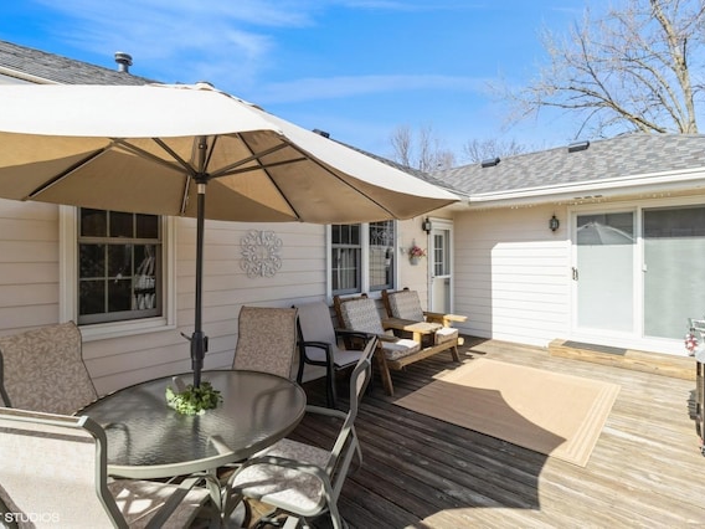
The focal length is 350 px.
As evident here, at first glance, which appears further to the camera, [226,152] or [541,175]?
[541,175]

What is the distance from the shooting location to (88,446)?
3.71 feet

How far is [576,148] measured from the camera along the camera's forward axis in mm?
7334

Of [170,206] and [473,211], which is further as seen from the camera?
[473,211]

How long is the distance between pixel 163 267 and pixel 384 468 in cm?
273

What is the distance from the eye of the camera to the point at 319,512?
1.68m

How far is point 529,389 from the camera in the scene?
4426 millimetres

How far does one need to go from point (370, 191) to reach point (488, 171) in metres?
6.94

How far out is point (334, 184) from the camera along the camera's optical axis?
8.18 feet

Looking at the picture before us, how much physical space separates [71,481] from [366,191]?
194 cm

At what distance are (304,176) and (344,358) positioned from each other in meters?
2.42

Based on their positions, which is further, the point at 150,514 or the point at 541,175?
the point at 541,175

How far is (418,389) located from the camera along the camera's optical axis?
446 centimetres

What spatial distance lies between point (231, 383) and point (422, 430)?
1.95m

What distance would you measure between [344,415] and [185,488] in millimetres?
904

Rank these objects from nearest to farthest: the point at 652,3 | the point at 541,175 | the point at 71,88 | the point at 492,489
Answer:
the point at 71,88
the point at 492,489
the point at 541,175
the point at 652,3

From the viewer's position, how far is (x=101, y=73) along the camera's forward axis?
12.0 feet

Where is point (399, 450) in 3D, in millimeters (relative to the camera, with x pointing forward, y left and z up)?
(3028, -401, -1597)

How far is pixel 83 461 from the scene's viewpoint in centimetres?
114

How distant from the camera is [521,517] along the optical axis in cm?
223

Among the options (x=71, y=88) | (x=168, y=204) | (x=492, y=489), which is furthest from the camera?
(x=168, y=204)

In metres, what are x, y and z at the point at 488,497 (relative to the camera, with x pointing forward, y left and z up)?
(2.43, -0.94, -1.61)

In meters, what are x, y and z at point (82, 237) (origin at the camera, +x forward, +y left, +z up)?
(3.01, 2.31, 0.23)
